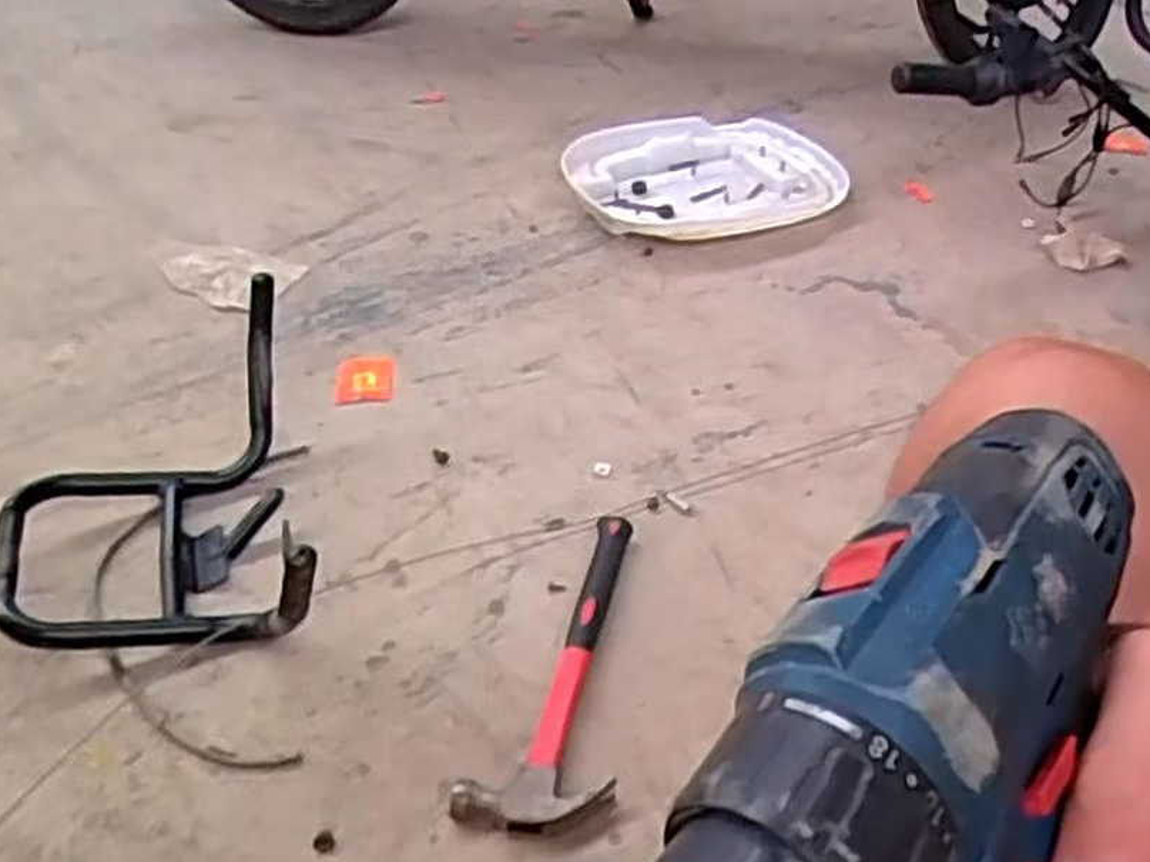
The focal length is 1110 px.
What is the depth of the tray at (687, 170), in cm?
145.7
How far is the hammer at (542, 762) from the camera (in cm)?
81.3
